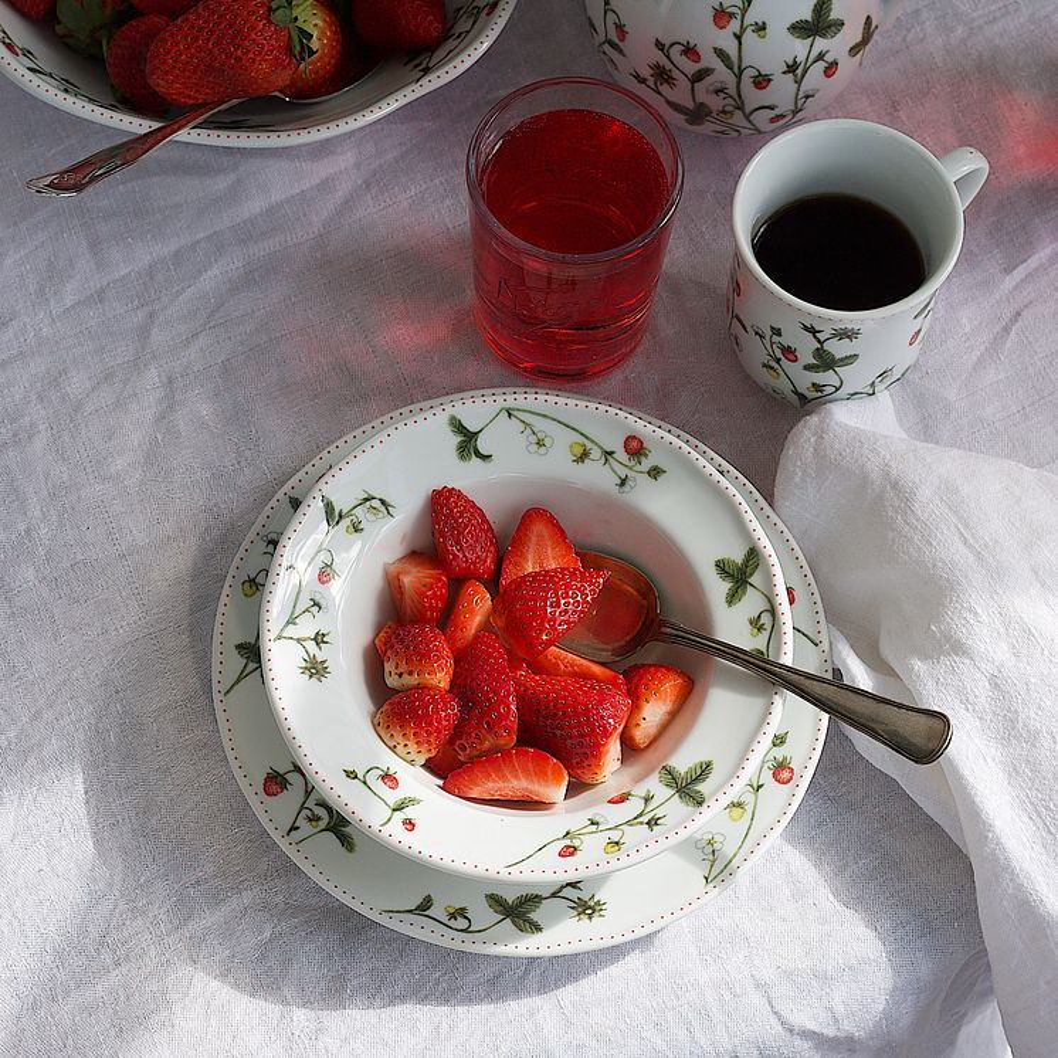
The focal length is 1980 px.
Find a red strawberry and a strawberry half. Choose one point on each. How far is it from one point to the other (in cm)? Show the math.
Red strawberry: at (511, 777), depth ≈ 71.9 cm
Strawberry half: at (484, 699), depth ≈ 72.6 cm
Offset across the image ≈ 2.9 cm
Depth offset = 72.6 - 71.9 = 0.7 cm
Straight-line distance = sqrt(offset across the image^2 + depth offset^2) = sqrt(2.9^2 + 0.7^2) = 3.0 cm
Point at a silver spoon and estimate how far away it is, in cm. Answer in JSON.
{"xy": [806, 685], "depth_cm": 71.4}
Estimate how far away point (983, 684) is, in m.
0.747
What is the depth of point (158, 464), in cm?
82.1
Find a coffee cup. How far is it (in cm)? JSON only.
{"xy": [844, 335], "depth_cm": 75.7}
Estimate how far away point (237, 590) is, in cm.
78.1
